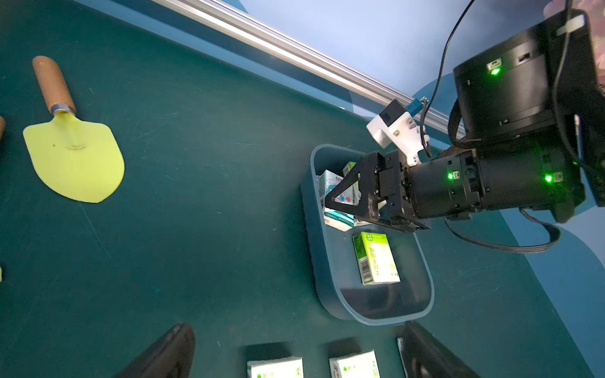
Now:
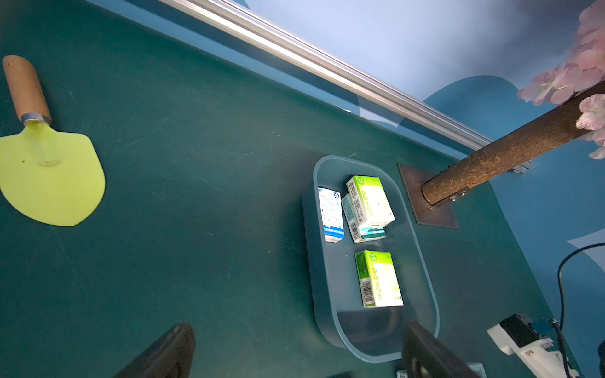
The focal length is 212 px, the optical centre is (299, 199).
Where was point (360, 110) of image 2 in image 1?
[353, 106]
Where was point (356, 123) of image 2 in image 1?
[350, 118]
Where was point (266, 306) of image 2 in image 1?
[273, 276]
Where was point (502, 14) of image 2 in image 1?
[477, 15]
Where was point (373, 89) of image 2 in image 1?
[364, 85]
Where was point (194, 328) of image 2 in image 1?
[208, 294]
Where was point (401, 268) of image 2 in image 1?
[397, 248]
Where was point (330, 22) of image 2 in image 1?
[322, 25]
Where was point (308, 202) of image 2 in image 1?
[307, 184]
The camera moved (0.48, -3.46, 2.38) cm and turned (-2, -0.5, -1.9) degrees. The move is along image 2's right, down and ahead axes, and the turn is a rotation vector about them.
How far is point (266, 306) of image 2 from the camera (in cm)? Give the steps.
In image 1: (273, 276)
Lens distortion: small, but non-square pixels can throw off triangulation
Estimated depth ≈ 24.2 cm
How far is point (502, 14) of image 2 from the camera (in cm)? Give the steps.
In image 1: (477, 15)
Lens distortion: small, but non-square pixels can throw off triangulation
Estimated depth ≈ 39.2 cm
